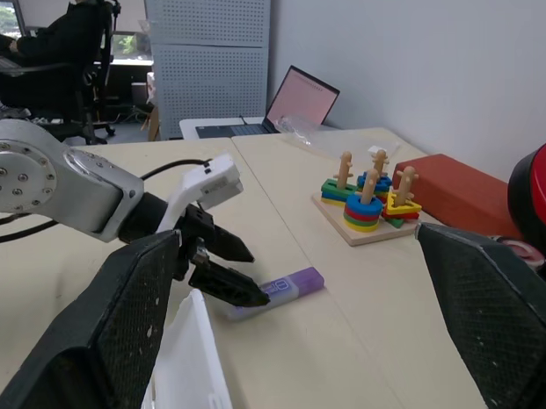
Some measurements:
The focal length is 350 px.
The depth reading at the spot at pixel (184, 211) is 28.5cm.
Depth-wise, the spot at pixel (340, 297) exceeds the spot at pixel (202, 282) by 7.5cm.
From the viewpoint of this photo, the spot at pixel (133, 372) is 6.9cm away.
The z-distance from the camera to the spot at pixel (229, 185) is 28.4cm.
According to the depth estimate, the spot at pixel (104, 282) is 6.8cm from the camera.
